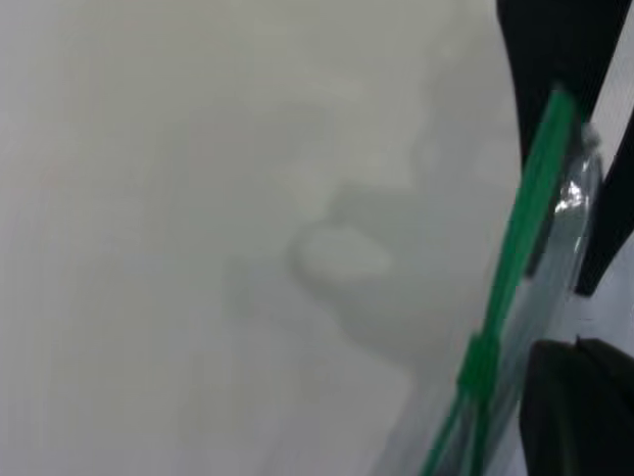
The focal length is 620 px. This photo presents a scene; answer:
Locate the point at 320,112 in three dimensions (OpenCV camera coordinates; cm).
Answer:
(0.2, -6.4, 31.9)

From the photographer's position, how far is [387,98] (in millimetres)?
317

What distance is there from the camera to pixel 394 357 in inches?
10.44

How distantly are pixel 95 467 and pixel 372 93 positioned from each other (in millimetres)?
216

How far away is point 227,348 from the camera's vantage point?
0.911 ft

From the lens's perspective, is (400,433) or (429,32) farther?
(429,32)

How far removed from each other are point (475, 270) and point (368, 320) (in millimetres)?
52

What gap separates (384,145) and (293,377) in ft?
0.395

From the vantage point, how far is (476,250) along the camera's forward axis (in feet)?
0.910

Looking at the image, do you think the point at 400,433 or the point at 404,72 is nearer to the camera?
the point at 400,433

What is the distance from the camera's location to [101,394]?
0.278m

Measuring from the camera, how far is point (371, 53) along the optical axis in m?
0.329

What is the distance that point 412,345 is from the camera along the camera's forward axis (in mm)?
266

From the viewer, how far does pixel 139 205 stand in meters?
0.312

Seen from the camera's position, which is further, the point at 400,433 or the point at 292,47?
the point at 292,47

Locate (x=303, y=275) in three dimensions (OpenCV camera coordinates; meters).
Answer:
(-0.006, 0.017, 0.287)

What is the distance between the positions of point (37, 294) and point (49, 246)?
25mm

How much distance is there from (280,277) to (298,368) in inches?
1.70

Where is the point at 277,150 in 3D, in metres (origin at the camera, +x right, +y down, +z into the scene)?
(-0.020, -0.044, 0.314)

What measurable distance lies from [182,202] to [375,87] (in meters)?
0.114

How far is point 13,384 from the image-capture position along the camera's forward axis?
284 mm
